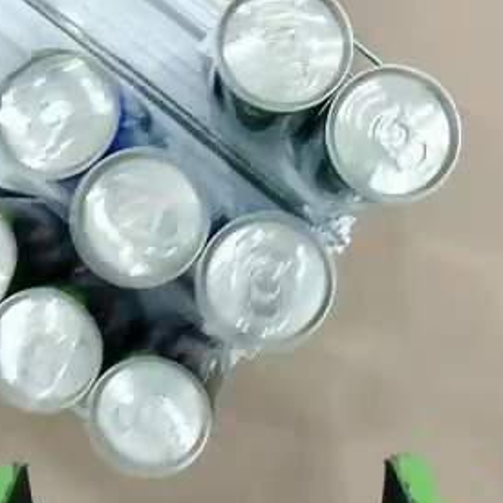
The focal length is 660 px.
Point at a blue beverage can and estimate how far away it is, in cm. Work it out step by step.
Position in the image: (63, 114)
Edges: (19, 162), (114, 80)
Size in pixels = √((114 − 19)² + (162 − 80)²) = 125 px
Actual size ≈ 4.8 cm
Distance = focal length × actual size / size in pixels = 660 × 4.8 / 125 = 25.3 cm
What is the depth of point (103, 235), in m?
0.24
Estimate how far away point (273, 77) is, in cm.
23.6
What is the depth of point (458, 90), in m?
0.37
